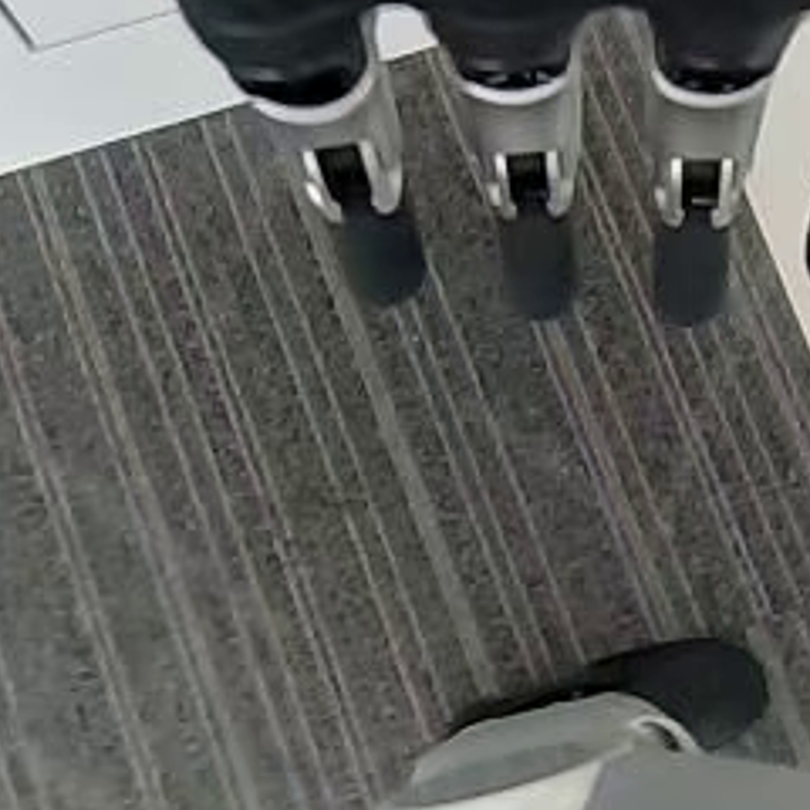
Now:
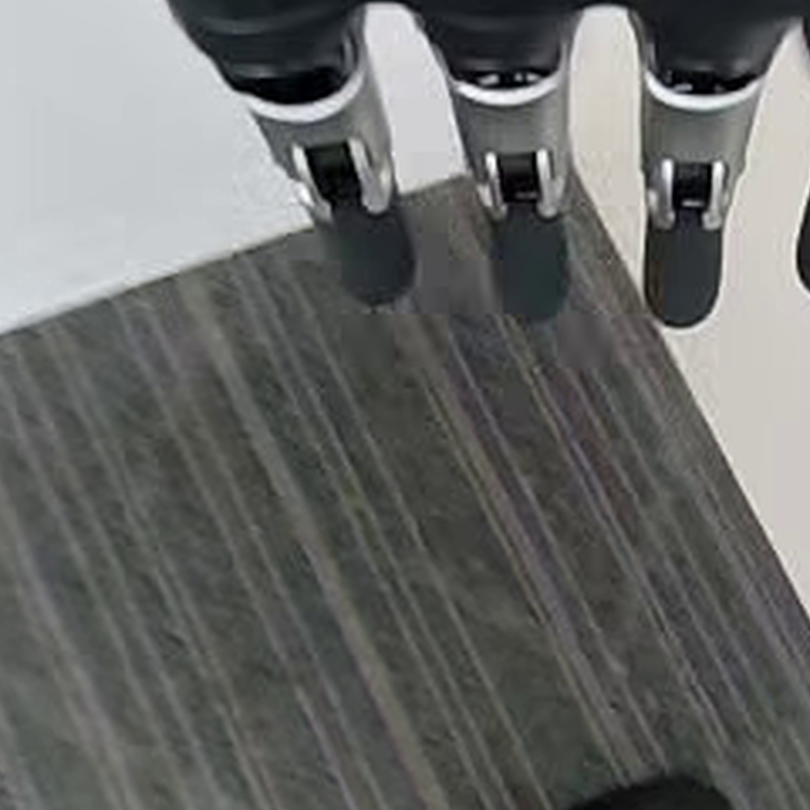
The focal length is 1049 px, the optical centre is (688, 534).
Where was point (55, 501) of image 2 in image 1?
[133, 314]
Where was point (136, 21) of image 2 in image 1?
out of view
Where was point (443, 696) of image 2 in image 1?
[487, 537]
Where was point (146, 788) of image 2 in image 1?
[197, 594]
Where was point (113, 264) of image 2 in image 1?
[199, 82]
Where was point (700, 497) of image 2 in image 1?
[764, 361]
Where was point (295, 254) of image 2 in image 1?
hidden
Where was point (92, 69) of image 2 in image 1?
out of view
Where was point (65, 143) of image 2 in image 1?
out of view
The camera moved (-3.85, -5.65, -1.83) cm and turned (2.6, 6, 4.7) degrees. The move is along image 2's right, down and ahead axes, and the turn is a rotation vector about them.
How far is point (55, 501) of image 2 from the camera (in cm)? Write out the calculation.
Match in image 1: (133, 314)
Lens distortion: small
With the camera's turn undone = (133, 314) rotated by (-2.6, -6, -4.7) degrees = (-27, 404)
Disparity in y = 404 - 501 = -97 px
Pixels from centre = 404 - 534 = -130 px
Depth = (focal length · move down - pixels from centre · move ahead) / disparity = (1049 · (-5.65) - (-130) · (-1.83)) / (-97) = (-5926.85 - 237.9) / (-97) = -6164.75 / (-97) = 63.6 cm
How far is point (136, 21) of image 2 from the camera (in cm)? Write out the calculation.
Match in image 1: out of view, so can't triangulate
Depth ≈ 46.2 cm
